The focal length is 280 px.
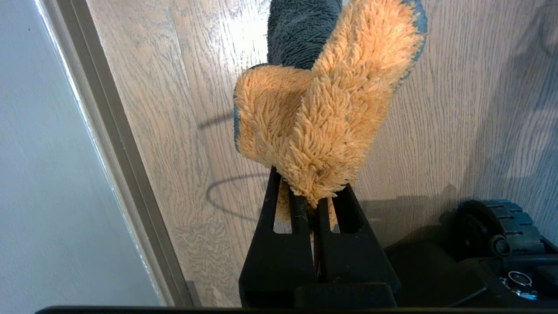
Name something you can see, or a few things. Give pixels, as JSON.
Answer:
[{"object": "cloth", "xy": [322, 117]}]

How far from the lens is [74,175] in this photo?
15.94 inches

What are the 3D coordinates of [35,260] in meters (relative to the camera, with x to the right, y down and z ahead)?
(-0.298, 0.122, 0.348)

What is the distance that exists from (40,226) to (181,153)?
0.230 m

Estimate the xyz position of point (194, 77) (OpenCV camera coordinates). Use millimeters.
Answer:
(-139, -137, 470)

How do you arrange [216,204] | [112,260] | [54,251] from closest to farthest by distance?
[54,251]
[112,260]
[216,204]

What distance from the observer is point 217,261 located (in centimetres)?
64.1

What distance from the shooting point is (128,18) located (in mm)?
432

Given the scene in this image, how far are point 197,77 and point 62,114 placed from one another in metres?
0.195

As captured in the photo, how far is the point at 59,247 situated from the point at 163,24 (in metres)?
0.350

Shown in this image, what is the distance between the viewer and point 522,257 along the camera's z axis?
0.389 meters

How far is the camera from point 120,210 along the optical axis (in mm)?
491

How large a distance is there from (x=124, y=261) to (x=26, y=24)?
37.7 centimetres

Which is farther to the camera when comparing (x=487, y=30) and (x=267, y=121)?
(x=487, y=30)

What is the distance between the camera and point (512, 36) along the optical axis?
0.436 metres

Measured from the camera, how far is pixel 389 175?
542 mm

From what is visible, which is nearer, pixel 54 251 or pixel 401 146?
pixel 54 251

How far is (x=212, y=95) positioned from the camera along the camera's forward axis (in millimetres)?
483
